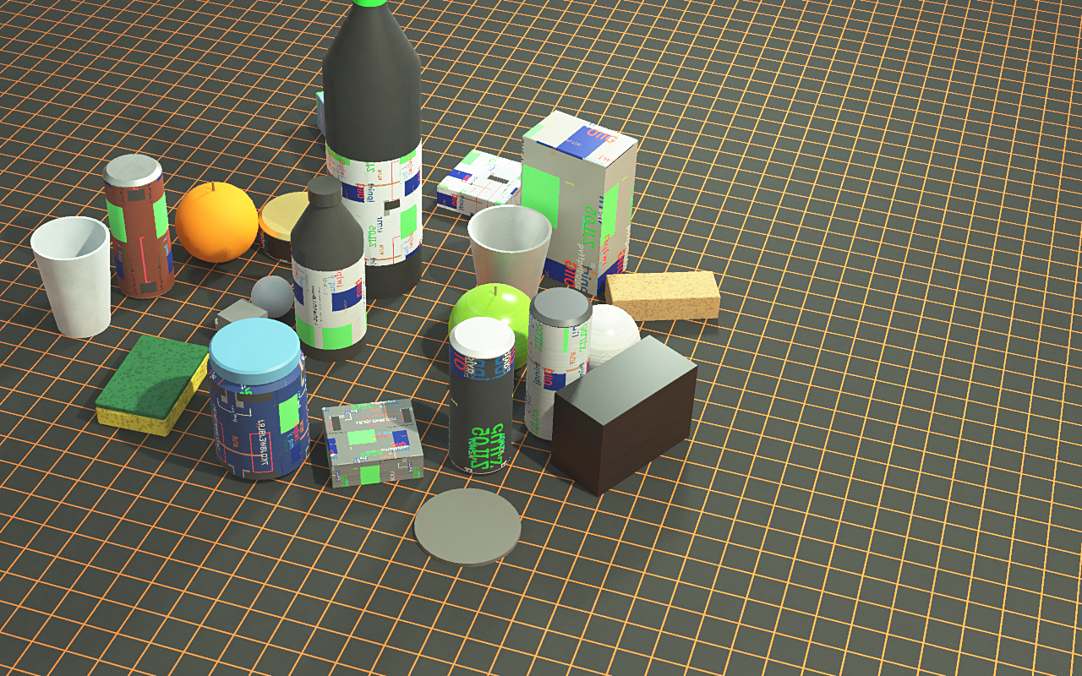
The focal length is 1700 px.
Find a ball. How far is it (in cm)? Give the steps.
Pixel: (273, 296)
Edge pixels: (257, 281), (289, 309)
Size in pixels = sqrt((289 - 257)^2 + (309 - 281)^2) = 43 px
Physical size ≈ 3.9 cm
Distance = focal length * physical size / size in pixels = 1700 * 3.9 / 43 = 154.2 cm
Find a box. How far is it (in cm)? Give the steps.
Pixel: (581, 197)
Edge pixels: (520, 198), (631, 208)
Size in pixels = sqrt((631 - 520)^2 + (208 - 198)^2) = 111 px
Physical size ≈ 10.7 cm
Distance = focal length * physical size / size in pixels = 1700 * 10.7 / 111 = 163.9 cm
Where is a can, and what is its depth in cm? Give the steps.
Pixel: (481, 395)
Edge pixels: (448, 394), (512, 396)
Size in pixels = sqrt((512 - 448)^2 + (396 - 394)^2) = 64 px
Physical size ≈ 5.2 cm
Distance = focal length * physical size / size in pixels = 1700 * 5.2 / 64 = 138.1 cm
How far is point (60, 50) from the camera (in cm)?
197.9
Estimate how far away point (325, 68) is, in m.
1.501
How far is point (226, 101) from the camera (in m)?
1.903
